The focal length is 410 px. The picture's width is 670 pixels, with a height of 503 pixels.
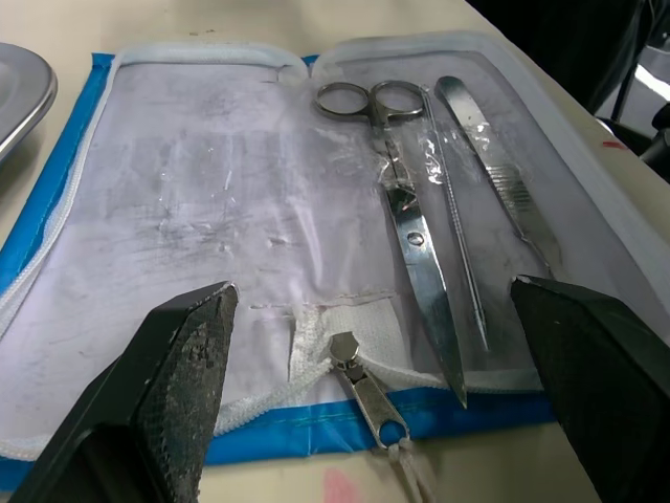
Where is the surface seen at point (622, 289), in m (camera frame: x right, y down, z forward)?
(0.073, 0.010, 0.104)

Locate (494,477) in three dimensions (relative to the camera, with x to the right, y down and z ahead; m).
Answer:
(0.030, 0.043, 0.077)

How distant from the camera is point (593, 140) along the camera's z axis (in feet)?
0.50

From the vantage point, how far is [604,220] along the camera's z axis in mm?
119

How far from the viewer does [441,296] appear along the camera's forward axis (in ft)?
0.34

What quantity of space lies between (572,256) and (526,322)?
0.03m

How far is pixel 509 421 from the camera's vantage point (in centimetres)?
8.4

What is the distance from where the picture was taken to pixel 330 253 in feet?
0.37

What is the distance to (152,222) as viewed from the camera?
0.12 metres

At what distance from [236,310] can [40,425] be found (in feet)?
0.15

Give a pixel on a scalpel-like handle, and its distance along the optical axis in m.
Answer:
(504, 184), 0.129 m

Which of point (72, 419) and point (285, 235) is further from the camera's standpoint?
point (285, 235)

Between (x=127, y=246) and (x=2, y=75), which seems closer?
(x=127, y=246)

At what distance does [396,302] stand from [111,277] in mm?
74

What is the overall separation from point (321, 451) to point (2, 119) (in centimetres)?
15.3

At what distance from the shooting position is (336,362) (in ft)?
0.30

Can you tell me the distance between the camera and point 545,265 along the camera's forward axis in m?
0.11

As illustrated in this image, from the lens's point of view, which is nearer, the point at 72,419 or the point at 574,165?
the point at 72,419
